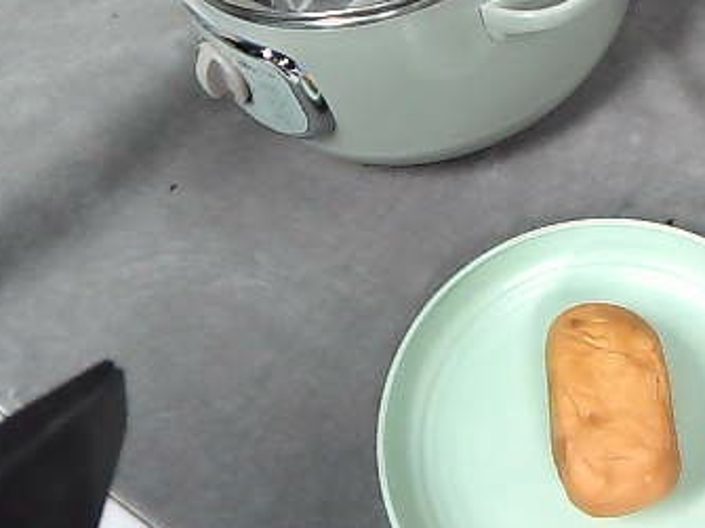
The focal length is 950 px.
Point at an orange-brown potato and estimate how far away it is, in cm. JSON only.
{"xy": [609, 407], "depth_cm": 39.0}
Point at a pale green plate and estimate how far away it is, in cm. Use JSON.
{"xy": [472, 503], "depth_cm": 42.3}
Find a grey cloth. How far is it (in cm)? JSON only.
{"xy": [49, 141], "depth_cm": 63.4}
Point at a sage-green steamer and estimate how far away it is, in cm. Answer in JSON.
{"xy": [428, 80], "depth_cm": 45.5}
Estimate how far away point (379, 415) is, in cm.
46.5
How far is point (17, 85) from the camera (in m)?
0.675
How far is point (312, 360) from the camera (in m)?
0.491
